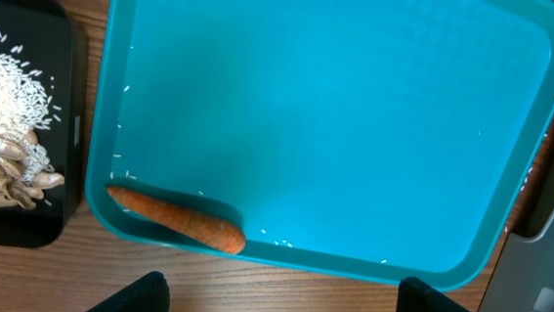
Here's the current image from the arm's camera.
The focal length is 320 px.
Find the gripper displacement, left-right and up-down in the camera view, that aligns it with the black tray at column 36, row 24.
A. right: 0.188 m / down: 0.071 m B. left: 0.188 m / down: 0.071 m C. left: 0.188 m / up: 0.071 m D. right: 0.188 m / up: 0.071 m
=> C
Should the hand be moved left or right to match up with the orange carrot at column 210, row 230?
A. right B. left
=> B
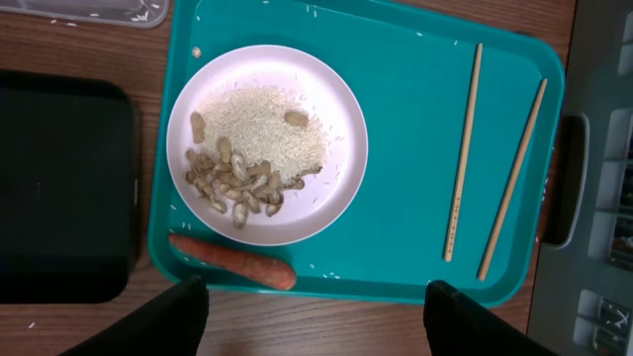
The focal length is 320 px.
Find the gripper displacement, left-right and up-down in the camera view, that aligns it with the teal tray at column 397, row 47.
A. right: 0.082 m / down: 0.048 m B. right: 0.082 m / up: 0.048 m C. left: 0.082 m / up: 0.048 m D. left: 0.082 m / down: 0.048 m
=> B
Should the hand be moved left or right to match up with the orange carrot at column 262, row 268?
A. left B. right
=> A
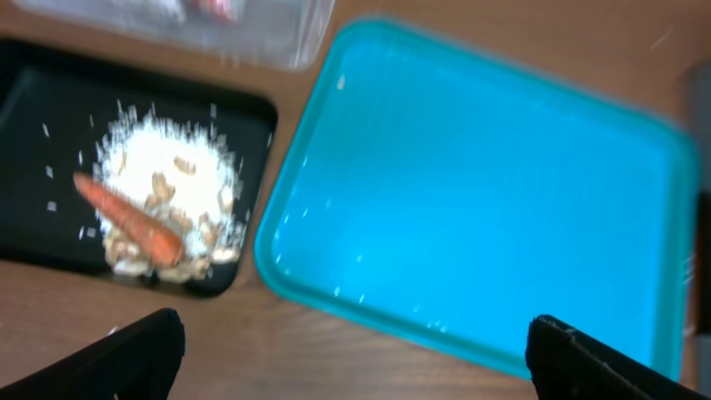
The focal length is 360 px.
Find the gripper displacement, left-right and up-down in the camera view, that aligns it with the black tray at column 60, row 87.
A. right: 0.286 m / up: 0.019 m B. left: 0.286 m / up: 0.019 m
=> B
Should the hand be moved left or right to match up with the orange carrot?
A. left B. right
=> A
